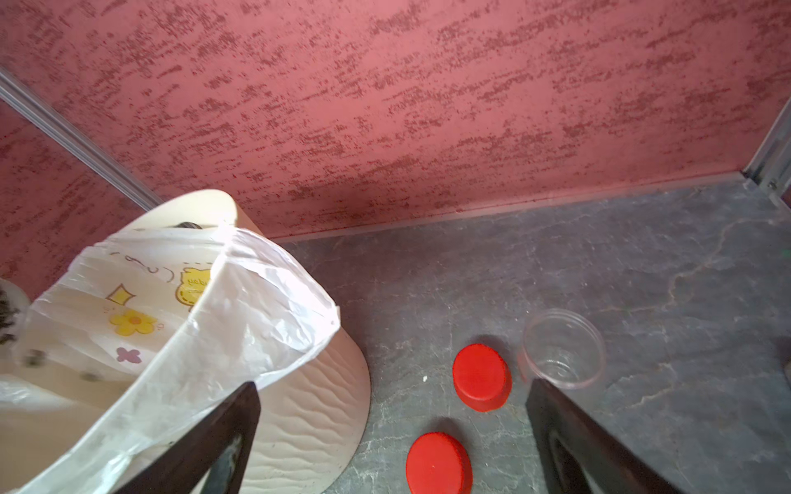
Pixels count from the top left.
### Estimate the camera's range to the red lid located at (482, 374).
A) 238 mm
B) 119 mm
C) 337 mm
D) 168 mm
C

### Estimate the camera's range to the white plastic bag located at (262, 321).
A) 20 mm
B) 43 mm
C) 194 mm
D) 91 mm
C

### how wide the red lid located at (482, 374) is?
A) 46 mm
B) 67 mm
B

